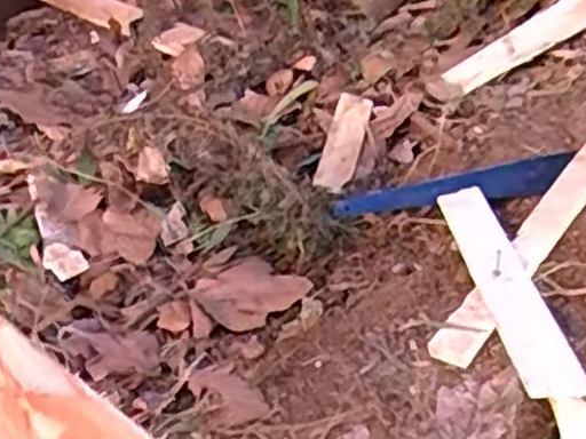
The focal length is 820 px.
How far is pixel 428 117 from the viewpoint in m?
1.279

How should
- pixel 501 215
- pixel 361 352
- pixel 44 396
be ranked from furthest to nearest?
pixel 501 215 > pixel 361 352 > pixel 44 396

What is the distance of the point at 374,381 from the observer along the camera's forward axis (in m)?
0.774

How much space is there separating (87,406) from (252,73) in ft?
3.315

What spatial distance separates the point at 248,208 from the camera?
112.4cm

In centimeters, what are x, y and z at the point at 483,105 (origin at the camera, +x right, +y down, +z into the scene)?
(29.1, -17.4, 125.2)

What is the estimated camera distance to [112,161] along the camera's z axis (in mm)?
1184

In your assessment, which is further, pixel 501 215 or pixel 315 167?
pixel 315 167

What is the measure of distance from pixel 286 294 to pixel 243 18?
0.896m

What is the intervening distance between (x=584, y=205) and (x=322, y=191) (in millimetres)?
375

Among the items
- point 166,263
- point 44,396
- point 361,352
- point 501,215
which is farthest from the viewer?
point 166,263

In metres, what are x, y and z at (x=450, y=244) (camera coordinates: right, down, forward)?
(0.187, 0.029, 0.973)

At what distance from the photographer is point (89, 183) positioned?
1.145m

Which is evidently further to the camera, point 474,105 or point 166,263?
point 474,105

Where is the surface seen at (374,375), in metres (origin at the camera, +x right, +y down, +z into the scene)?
(0.078, 0.149, 0.780)

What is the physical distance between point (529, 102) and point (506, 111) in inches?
1.72

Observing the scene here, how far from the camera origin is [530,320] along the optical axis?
77.3cm

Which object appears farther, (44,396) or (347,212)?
(347,212)

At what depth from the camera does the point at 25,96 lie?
135.3 cm

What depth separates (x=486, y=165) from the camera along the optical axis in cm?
108.1

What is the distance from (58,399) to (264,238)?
0.589 m

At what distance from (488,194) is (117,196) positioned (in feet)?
1.663

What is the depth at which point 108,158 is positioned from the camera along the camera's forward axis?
3.882ft
